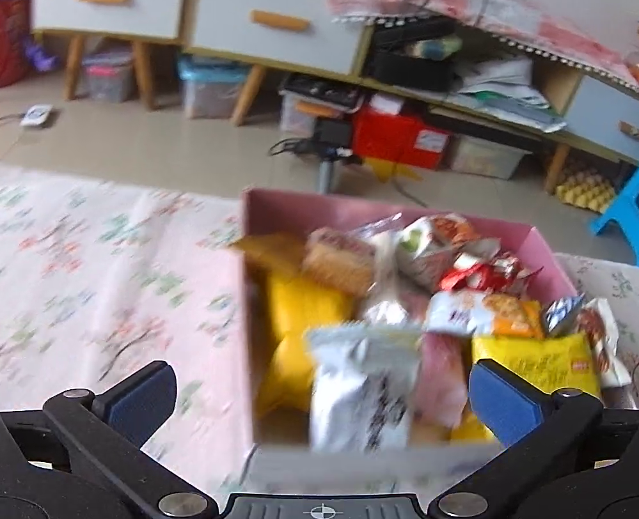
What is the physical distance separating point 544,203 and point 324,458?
121.4 centimetres

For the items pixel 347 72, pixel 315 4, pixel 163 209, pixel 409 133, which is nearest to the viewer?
pixel 163 209

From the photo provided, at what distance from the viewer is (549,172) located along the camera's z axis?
1.234 meters

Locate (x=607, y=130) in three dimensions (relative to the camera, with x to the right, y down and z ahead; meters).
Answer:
(0.769, -0.344, 1.078)

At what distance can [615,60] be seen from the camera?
3.266 ft

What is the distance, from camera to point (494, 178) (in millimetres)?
1241

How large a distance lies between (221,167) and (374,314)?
78.5cm

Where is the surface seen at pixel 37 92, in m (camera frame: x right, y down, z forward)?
(-0.739, -0.431, 1.037)

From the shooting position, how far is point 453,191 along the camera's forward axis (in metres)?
1.134

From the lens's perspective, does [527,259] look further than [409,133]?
No

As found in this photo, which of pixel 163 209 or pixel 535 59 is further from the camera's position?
pixel 535 59

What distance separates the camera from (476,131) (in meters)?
1.108

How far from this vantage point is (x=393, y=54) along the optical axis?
3.161 feet

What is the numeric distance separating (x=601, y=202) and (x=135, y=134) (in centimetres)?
130.9

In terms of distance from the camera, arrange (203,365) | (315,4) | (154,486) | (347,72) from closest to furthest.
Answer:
1. (154,486)
2. (203,365)
3. (315,4)
4. (347,72)

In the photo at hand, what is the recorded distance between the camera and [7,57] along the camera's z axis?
0.991 meters

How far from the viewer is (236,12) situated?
2.965 feet

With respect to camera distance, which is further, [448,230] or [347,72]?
[347,72]

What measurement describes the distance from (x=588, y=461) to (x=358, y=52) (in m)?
1.022

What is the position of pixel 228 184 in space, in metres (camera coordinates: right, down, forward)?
(-0.188, -0.154, 0.961)

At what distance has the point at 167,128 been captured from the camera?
1051 millimetres

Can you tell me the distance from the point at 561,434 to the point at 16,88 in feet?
4.509

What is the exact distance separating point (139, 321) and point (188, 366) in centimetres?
4.6
